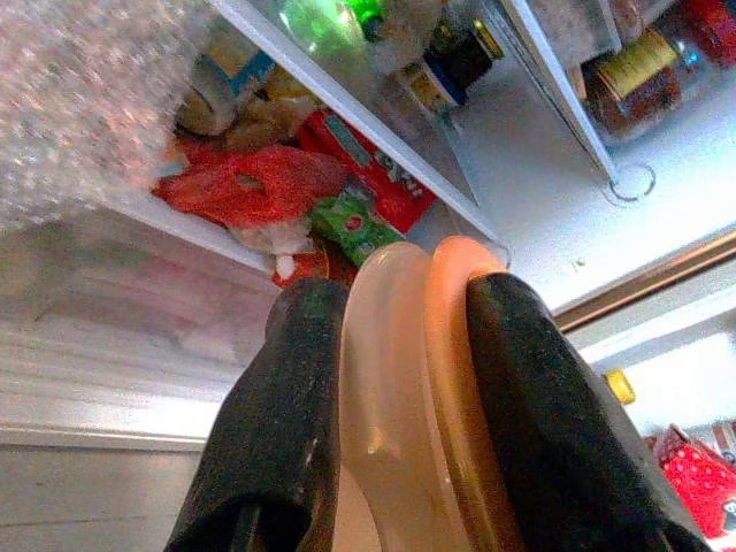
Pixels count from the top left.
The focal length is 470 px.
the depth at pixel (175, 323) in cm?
From the viewpoint of this photo, pixel (175, 323) is 62.8 cm away.
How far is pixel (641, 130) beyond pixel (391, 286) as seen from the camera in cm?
From the viewpoint, pixel (641, 130) is farther than pixel (391, 286) by approximately 41.4 cm.
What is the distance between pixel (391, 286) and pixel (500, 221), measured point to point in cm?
The distance separating pixel (391, 286) and pixel (500, 221) is roughly 53.7 cm.
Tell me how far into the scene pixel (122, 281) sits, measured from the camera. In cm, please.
The distance from the camera to pixel (122, 281) is 53.2 cm.
